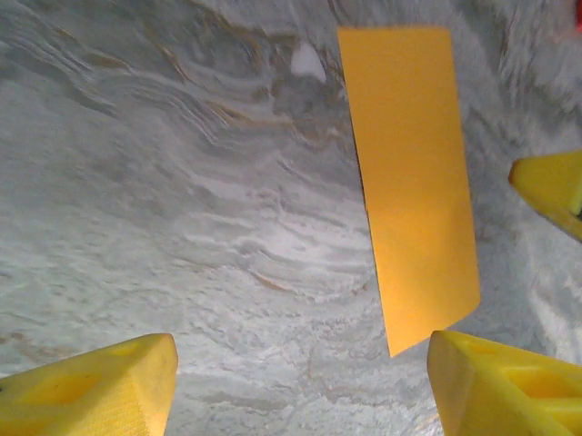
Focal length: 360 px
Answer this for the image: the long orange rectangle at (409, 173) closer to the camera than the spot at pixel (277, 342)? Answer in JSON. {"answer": false}
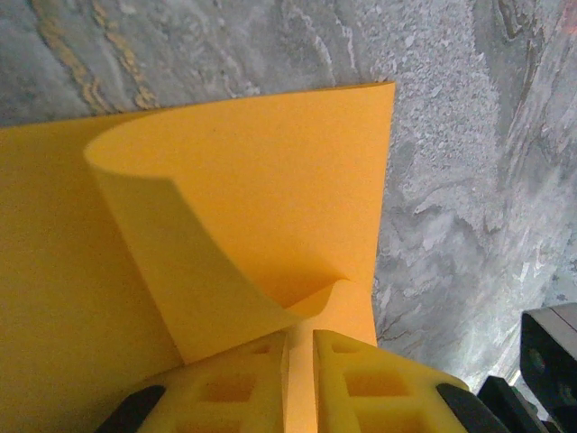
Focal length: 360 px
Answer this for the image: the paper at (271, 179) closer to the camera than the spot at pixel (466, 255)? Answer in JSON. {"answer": true}
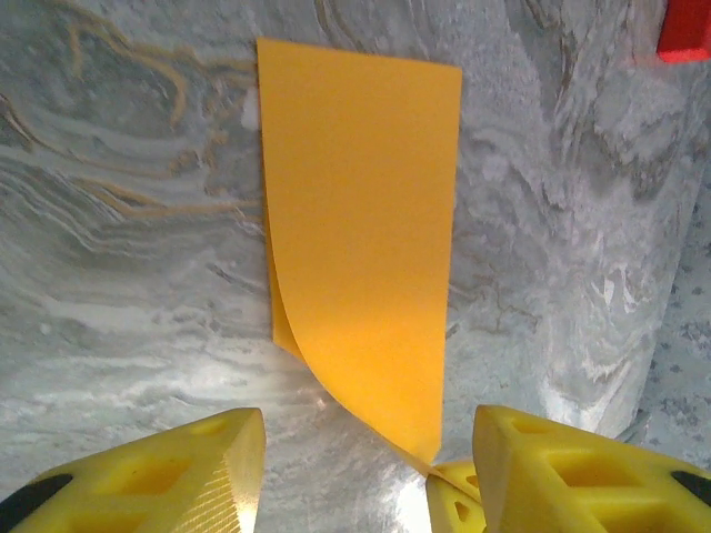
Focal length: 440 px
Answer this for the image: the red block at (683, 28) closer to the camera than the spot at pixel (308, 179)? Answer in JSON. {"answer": false}
